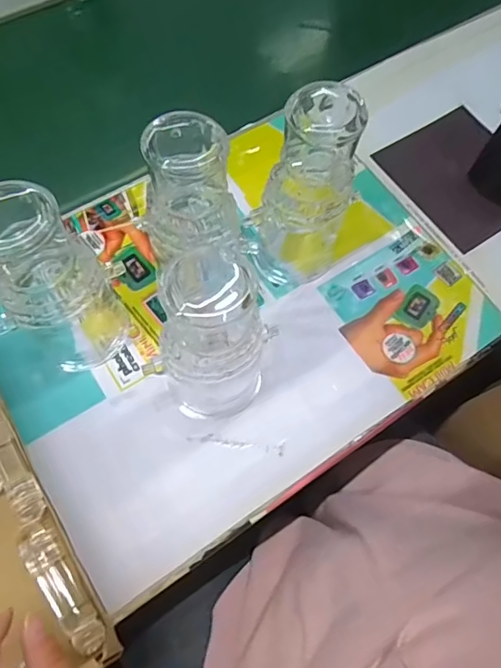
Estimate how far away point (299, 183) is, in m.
0.369
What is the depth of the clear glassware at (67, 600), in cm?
35.0
